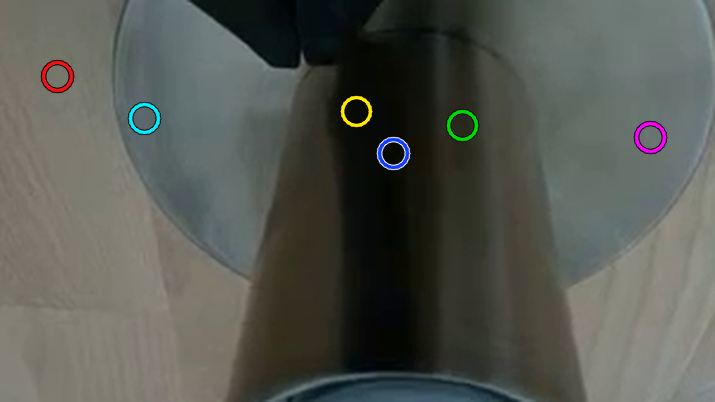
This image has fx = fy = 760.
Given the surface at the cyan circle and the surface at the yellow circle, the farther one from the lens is the surface at the cyan circle.
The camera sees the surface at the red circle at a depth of 146 mm.
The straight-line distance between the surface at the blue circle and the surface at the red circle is 78 mm.
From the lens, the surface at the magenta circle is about 135 mm away.
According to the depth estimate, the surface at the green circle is 108 mm from the camera.
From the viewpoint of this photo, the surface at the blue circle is 102 mm away.
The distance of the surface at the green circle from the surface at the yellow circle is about 15 mm.
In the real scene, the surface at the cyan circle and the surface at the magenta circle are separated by 92 mm, point to point.
